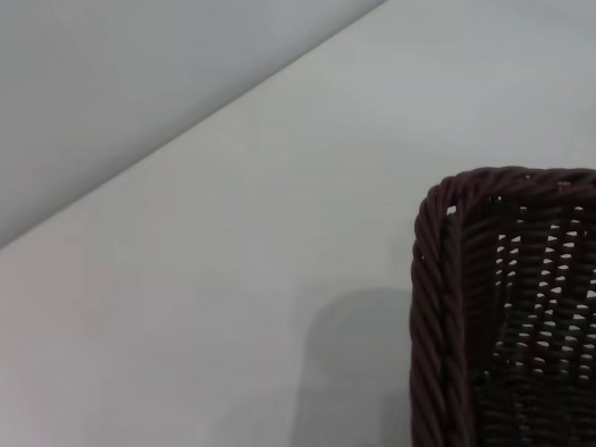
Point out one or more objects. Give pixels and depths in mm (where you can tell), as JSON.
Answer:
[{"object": "basket", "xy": [433, 311]}, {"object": "grey wall", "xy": [127, 49], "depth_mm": 418}]

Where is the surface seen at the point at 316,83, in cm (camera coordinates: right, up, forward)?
(1.4, 10.8, 52.9)

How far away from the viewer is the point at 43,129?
1.308 ft

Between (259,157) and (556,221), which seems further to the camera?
(259,157)

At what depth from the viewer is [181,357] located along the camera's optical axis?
1.171 ft

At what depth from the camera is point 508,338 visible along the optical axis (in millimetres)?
366

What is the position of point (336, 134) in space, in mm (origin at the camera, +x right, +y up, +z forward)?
(27, 63, 487)

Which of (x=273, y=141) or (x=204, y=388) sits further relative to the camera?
(x=273, y=141)

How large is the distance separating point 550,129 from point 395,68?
0.129m

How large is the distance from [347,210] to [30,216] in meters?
0.194

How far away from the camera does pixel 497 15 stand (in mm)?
620

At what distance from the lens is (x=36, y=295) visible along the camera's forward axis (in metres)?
0.389

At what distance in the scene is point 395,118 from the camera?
503 millimetres

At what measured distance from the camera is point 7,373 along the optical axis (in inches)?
13.97

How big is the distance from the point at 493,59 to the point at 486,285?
0.940 feet

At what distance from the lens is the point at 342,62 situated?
553 mm

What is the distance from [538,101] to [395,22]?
150 millimetres
